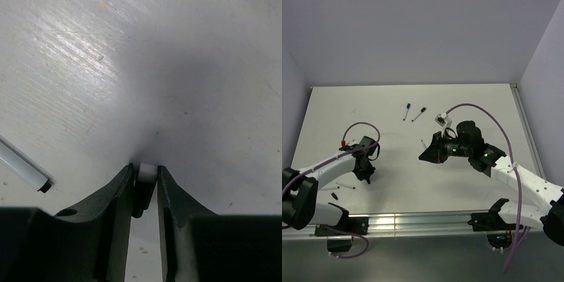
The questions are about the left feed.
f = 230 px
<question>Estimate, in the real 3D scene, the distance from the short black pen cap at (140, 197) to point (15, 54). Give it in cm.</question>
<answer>It comes to 10.7 centimeters.</answer>
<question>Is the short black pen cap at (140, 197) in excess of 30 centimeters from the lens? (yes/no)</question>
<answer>No</answer>
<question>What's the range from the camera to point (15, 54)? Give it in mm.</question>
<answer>Estimated at 120 millimeters.</answer>
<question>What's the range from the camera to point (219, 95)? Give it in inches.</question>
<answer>Around 4.9 inches.</answer>
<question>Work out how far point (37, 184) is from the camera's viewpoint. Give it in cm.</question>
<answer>I'd say 15.2 centimeters.</answer>
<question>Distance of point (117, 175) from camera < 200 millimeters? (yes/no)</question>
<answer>Yes</answer>
